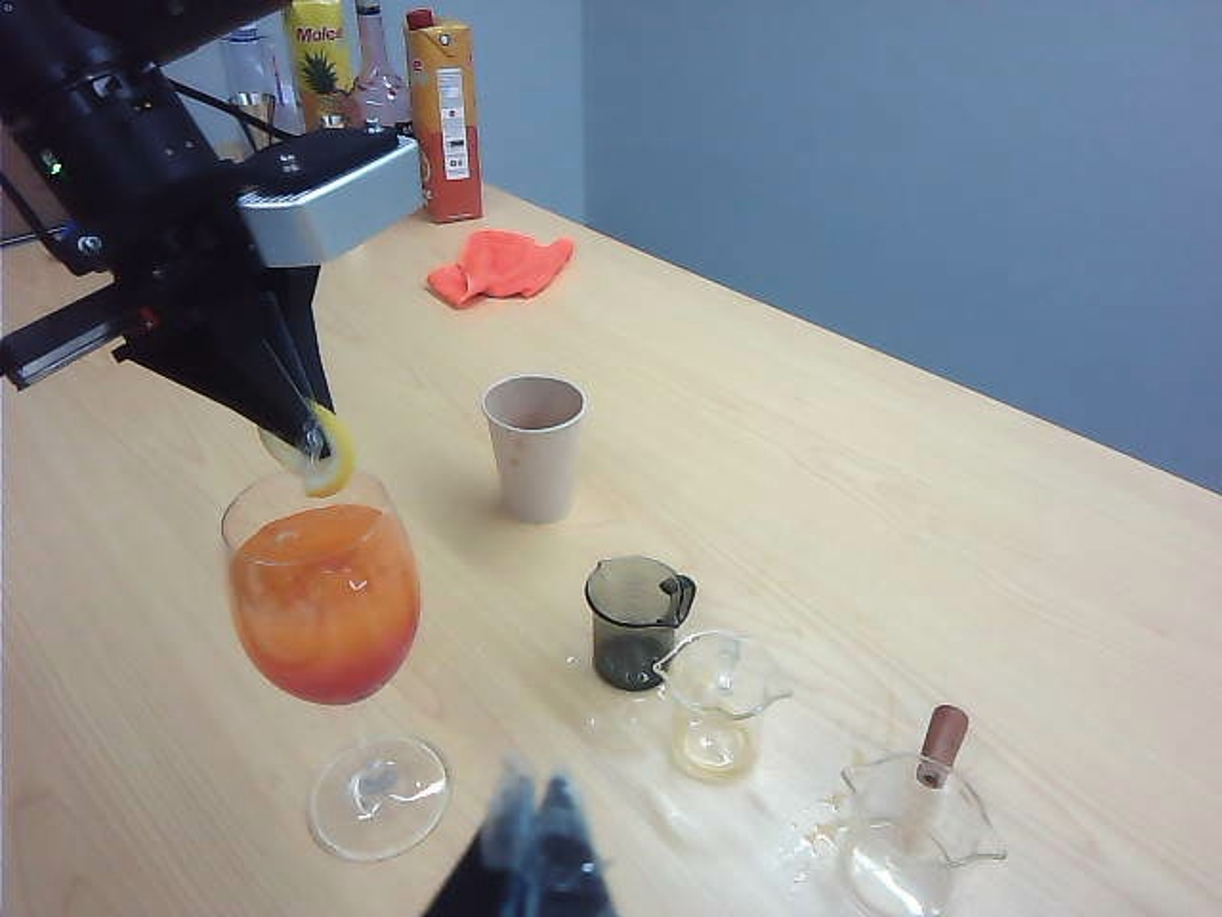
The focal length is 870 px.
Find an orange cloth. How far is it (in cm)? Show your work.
Location: (503, 266)
Edge pixels: (428, 274), (574, 253)
Apparent size = √((574 - 428)² + (274 - 253)²) = 148 px
Actual size ≈ 17.5 cm
Depth = focal length × actual size / apparent size = 870 × 17.5 / 148 = 102.9 cm
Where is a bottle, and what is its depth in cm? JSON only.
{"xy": [317, 58], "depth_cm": 111.5}
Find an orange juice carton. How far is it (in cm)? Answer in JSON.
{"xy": [445, 115], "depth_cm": 107.4}
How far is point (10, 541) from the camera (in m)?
0.635
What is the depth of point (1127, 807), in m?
0.476
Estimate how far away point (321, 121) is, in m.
1.157
